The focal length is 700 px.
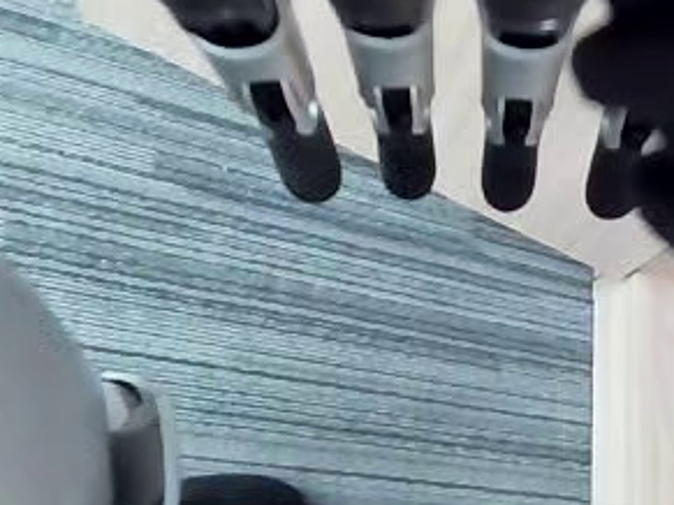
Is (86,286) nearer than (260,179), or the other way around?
(86,286)

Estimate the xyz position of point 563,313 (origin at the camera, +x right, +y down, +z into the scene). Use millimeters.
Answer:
(186, 49, 556)

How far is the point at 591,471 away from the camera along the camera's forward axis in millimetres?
505

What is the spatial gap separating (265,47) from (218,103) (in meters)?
0.46

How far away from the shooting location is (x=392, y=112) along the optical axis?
0.487 feet

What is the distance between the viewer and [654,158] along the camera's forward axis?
2.22 inches

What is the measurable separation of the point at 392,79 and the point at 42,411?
8.8 centimetres

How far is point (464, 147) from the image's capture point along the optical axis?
0.45 meters

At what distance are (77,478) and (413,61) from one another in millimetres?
107

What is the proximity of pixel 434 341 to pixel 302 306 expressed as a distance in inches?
3.93

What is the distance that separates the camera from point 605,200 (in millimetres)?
125

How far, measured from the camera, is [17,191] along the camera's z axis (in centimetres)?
51.4

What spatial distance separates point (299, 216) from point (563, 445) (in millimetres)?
267

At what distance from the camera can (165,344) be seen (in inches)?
19.31

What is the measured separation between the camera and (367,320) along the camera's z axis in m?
0.52

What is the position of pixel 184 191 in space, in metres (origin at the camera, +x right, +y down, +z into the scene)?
(-0.102, -0.041, 0.535)

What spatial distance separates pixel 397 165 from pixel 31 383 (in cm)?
8.8

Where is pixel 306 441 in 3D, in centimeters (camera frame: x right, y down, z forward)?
(-2.0, 12.8, 47.9)

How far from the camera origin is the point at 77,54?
56.0cm
